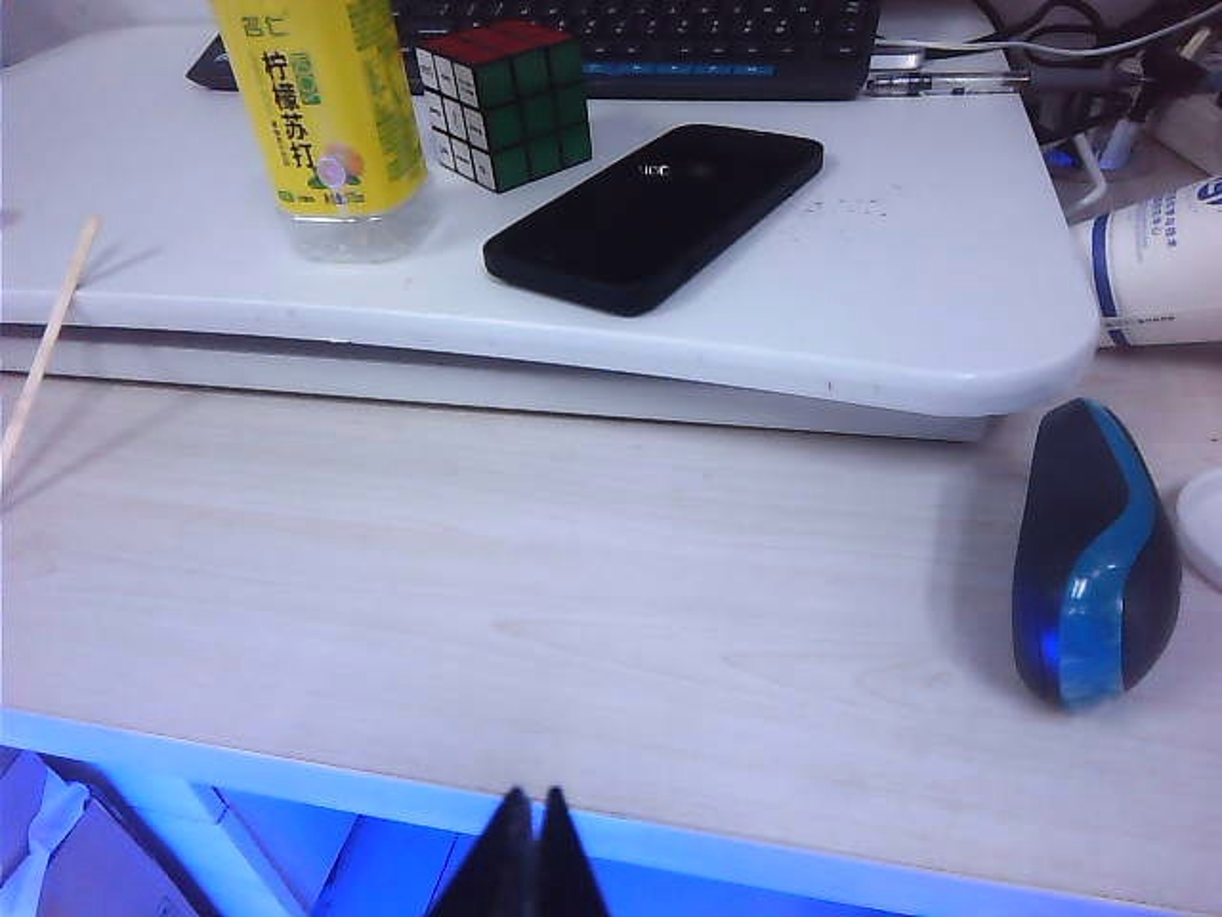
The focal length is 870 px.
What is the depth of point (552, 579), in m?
0.301
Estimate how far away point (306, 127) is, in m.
0.331
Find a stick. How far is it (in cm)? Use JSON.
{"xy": [58, 316], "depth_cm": 36.8}
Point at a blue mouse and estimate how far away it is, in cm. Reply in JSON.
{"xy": [1096, 562], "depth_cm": 21.9}
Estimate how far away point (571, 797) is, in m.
0.239
